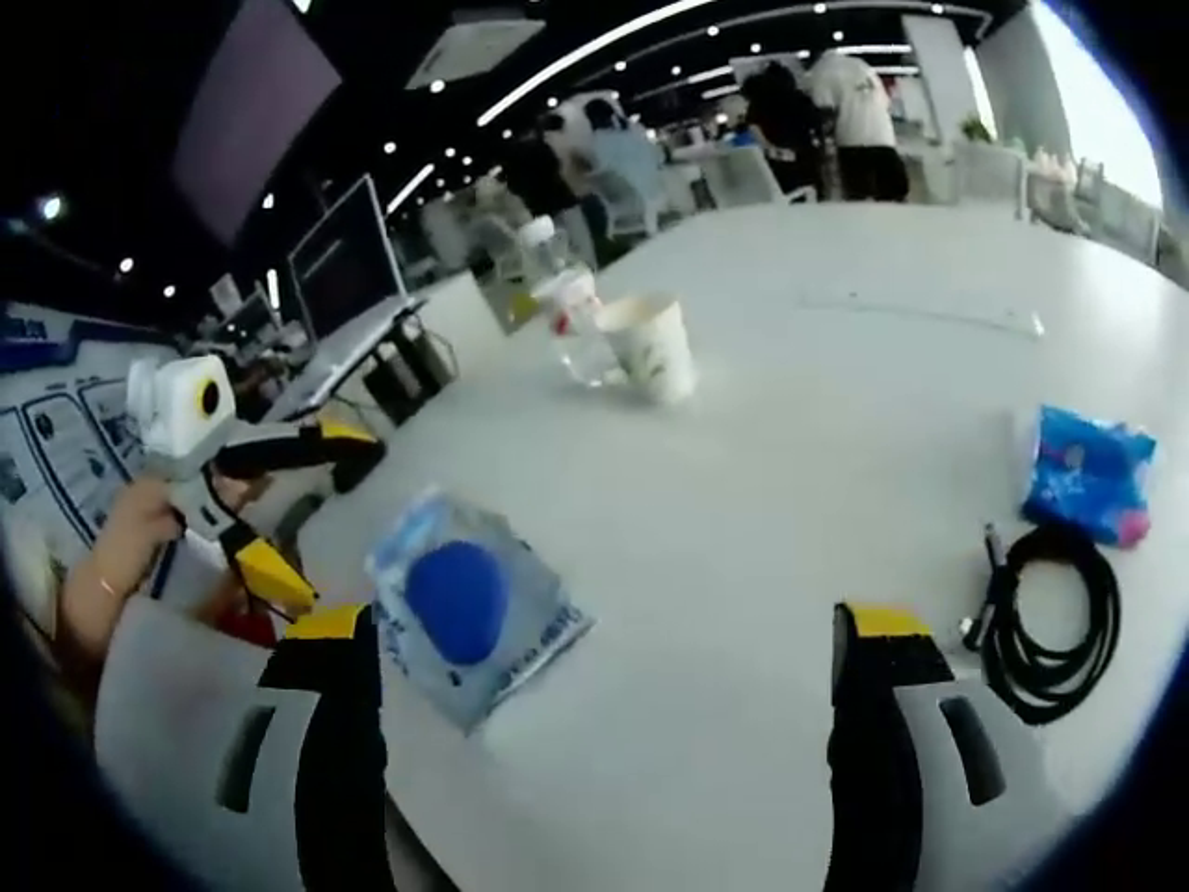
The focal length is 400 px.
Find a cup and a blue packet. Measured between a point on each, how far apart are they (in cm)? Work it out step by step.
Cup: pixel (641, 326), depth ≈ 27.9 cm
Blue packet: pixel (476, 614), depth ≈ 21.4 cm
Offset in the image plane ≈ 21.6 cm
Depth offset = 27.9 - 21.4 = 6.5 cm
Straight-line distance = √(offset in the image plane² + depth offset²) = √(21.6² + 6.5²) = 22.6 cm
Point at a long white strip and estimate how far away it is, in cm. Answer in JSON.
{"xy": [411, 186], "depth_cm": 384.0}
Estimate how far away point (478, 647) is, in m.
0.20
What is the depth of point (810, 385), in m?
0.28
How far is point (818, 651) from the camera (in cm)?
14.0
